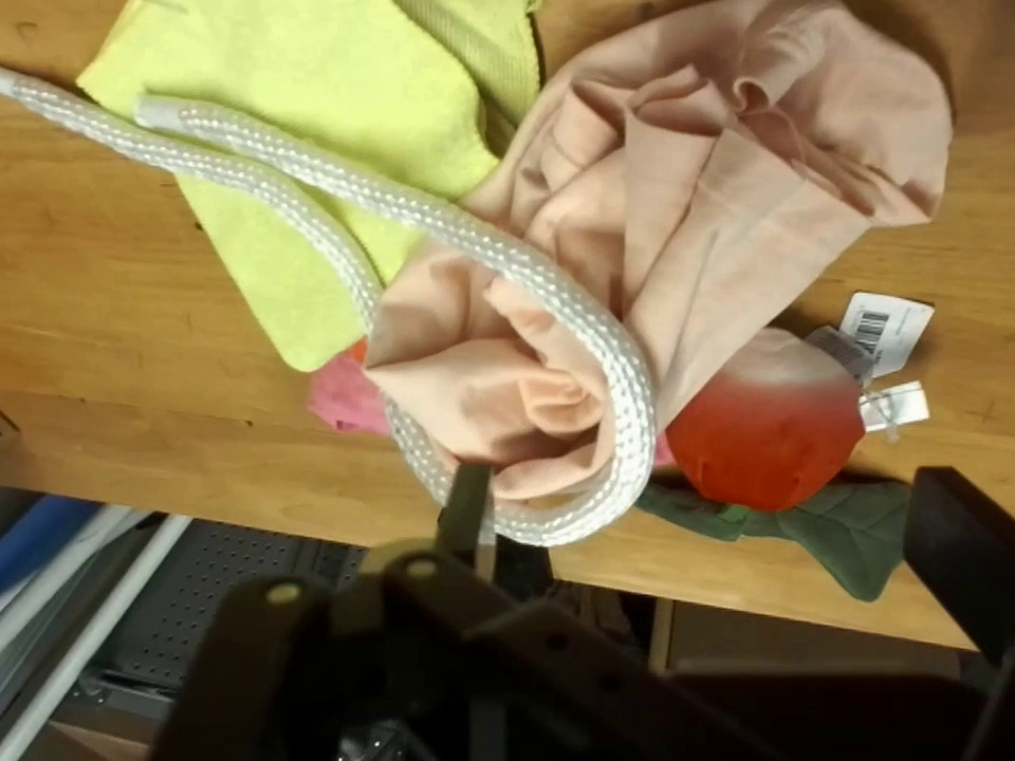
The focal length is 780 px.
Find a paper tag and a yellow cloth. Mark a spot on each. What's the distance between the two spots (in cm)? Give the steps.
Paper tag: at (887, 329), depth ≈ 33.5 cm
Yellow cloth: at (323, 84), depth ≈ 28.1 cm
Gap in the image plane ≈ 24.3 cm
Depth gap = 33.5 − 28.1 = 5.4 cm
Total distance = √(gap in the image plane² + depth gap²) = √(24.3² + 5.4²) = 24.9 cm
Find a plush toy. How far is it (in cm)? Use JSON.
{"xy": [770, 422], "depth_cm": 30.9}
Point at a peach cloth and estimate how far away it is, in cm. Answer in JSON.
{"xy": [691, 211], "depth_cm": 23.6}
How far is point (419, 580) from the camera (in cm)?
11.2
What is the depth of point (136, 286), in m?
0.441
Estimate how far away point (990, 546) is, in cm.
13.0
